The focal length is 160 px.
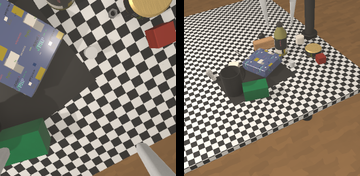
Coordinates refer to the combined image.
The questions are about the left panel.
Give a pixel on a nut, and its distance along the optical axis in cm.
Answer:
(115, 13), 31.4 cm

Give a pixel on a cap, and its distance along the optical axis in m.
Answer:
(90, 52), 0.307 m

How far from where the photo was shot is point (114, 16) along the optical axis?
31.4 cm

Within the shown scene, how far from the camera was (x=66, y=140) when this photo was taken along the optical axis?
0.390 meters

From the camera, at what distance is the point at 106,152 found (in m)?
0.413

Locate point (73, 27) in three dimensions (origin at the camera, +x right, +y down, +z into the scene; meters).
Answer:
(-0.032, -0.125, 0.318)

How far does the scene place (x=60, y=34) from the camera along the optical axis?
280mm

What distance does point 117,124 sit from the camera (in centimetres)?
39.4

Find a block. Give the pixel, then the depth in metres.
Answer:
[24,141], 0.314 metres

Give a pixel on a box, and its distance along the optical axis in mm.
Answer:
(13, 46), 275 mm

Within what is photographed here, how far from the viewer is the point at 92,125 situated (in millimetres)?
387

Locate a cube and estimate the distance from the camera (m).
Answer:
(161, 35), 0.307 m

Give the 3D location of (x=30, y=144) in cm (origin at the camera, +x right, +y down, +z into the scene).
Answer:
(-12.2, 11.7, 31.7)

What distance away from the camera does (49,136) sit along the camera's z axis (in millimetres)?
377

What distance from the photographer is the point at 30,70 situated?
0.954 ft
